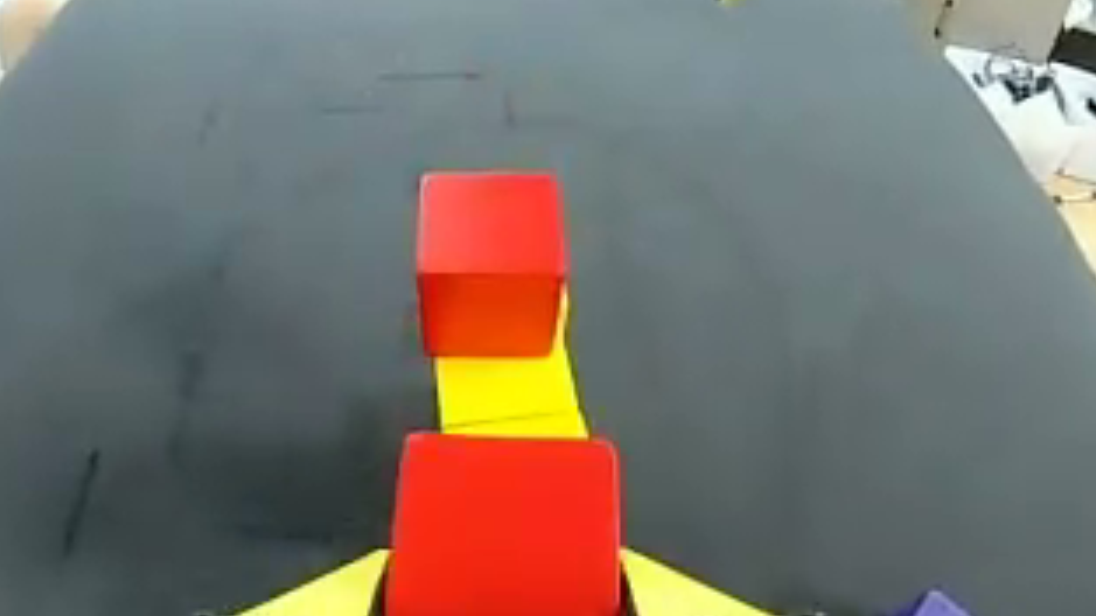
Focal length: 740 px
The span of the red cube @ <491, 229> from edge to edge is 30 millimeters.
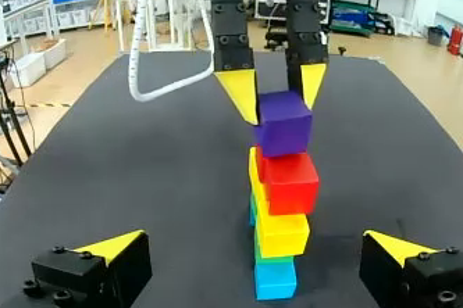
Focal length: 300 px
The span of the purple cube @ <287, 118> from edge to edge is 32 millimeters.
